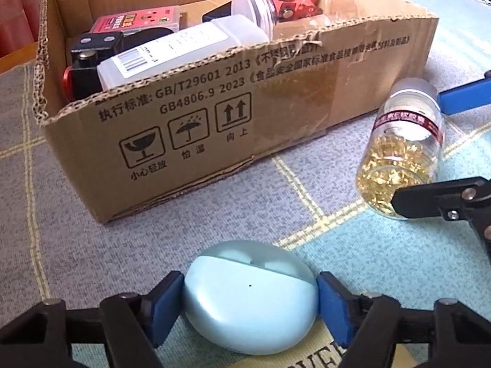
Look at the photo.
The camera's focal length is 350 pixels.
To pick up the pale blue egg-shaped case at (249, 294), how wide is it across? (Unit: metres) Close to 0.05 metres.
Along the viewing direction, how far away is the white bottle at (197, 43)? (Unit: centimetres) Somewhere near 16 centimetres.
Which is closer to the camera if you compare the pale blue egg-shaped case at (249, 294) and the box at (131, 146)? The pale blue egg-shaped case is in front.
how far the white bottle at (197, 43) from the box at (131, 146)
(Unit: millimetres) They're about 58 millimetres apart.
